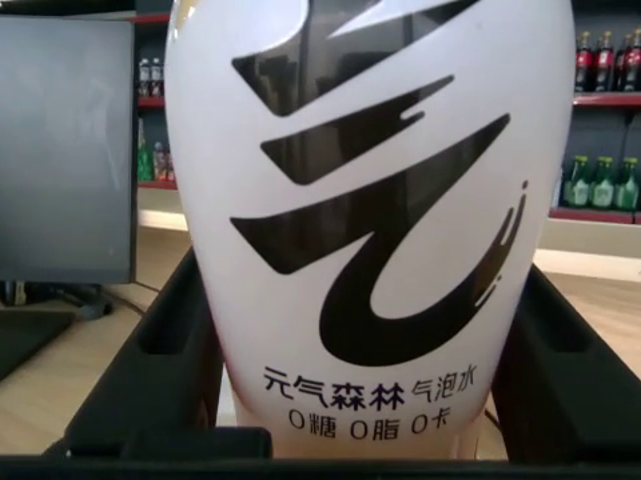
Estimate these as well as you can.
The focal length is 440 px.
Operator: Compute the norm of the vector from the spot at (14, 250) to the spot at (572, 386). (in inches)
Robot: 21.6in
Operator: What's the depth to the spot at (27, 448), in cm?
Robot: 37.8cm
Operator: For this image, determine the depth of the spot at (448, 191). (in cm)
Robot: 6.0cm
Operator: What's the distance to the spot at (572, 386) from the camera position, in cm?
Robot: 7.3cm
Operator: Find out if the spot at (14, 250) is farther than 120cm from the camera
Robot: no
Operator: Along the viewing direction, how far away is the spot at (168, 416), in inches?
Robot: 2.7in
